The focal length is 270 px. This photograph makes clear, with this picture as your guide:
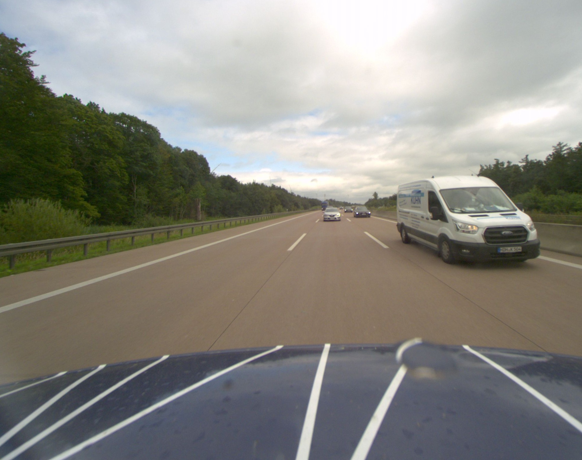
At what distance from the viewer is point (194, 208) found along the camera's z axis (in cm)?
8284

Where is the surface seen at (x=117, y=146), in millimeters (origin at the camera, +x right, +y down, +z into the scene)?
(-34622, -17152, 59472)

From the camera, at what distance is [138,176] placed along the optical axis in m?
68.8

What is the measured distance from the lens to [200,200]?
3308 inches

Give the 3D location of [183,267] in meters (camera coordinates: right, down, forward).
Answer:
(-3.05, 1.07, 8.62)

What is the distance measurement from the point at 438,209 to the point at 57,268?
42.9 ft

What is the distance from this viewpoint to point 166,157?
79.6 m

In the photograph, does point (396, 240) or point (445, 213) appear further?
point (396, 240)

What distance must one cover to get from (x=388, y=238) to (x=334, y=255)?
4.92 meters

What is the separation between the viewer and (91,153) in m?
51.7

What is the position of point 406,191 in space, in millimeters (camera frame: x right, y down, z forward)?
(5115, -1682, 11017)

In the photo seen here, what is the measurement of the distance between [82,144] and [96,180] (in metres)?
8.10

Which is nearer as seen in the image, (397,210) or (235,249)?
(397,210)

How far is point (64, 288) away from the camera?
23.2 ft

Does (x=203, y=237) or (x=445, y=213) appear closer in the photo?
(x=445, y=213)

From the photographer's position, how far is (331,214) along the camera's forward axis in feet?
89.8

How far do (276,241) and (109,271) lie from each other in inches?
266

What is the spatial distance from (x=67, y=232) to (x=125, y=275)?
13.9 metres

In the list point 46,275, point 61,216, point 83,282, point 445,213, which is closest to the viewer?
point 83,282

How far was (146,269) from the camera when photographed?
869 centimetres

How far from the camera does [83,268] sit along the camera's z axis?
9298mm

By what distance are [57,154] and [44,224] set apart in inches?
658

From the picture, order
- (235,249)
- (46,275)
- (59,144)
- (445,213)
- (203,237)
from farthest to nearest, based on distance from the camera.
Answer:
1. (59,144)
2. (203,237)
3. (235,249)
4. (445,213)
5. (46,275)
